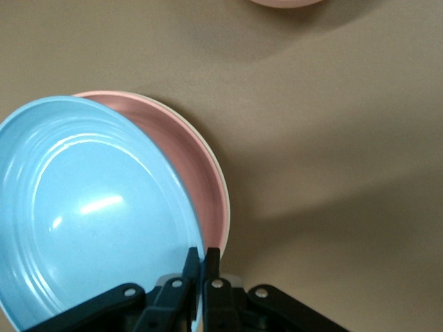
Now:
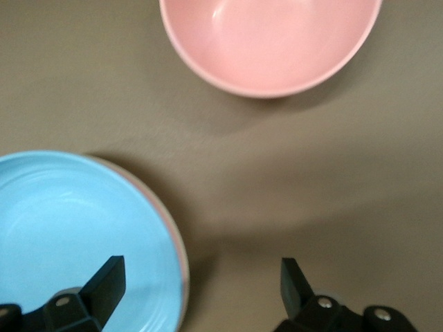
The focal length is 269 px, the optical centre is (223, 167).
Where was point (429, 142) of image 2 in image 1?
out of view
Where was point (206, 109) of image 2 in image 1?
[234, 35]
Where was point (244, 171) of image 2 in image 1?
[276, 95]
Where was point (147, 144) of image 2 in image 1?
[177, 78]
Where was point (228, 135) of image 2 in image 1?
[257, 60]
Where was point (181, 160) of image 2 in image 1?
[212, 90]
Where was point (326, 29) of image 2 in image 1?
out of view
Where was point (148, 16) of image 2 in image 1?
out of view
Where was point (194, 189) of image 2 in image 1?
[227, 119]
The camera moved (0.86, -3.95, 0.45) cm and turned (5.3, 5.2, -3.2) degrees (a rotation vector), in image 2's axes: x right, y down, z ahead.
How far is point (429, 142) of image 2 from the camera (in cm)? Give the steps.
Match in image 1: out of view, so can't triangulate
Depth ≈ 21.0 cm
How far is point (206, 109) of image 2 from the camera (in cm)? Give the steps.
Match in image 1: (234, 35)
Lens distortion: small
With the camera's turn undone = (234, 35) rotated by (-5.3, -5.2, 3.2) degrees = (216, 65)
Shift in y = 65 − 109 = -44 px
Pixels from centre = 65 − 167 = -102 px
Depth = (focal length × move down − pixels from centre × move ahead) ÷ shift = (269 × (-3.95) − (-102) × 0.45) ÷ (-44) = (-1062.55 − (-45.9)) ÷ (-44) = -1016.65 ÷ (-44) = 23.1 cm
